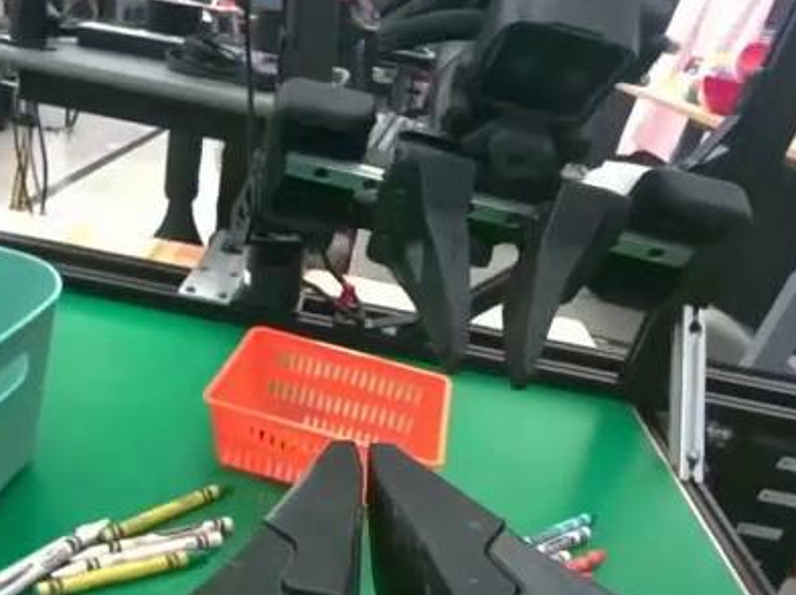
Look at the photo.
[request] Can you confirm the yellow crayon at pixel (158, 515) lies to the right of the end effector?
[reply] No.
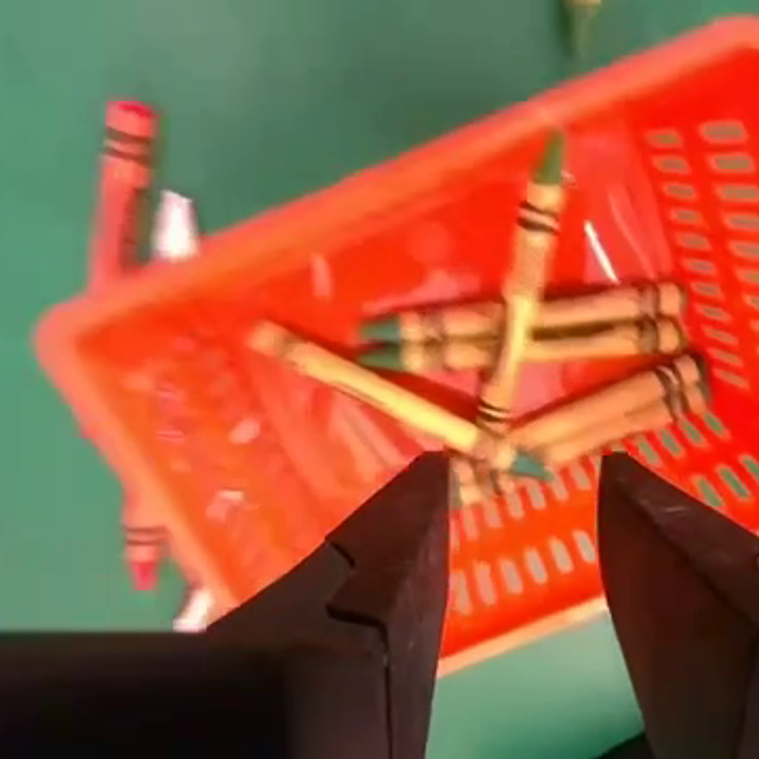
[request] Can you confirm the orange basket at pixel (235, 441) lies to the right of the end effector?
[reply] No.
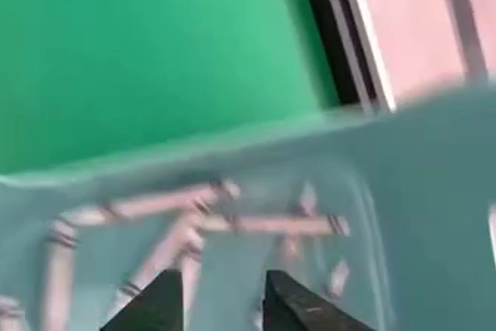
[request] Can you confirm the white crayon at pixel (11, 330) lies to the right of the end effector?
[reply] No.
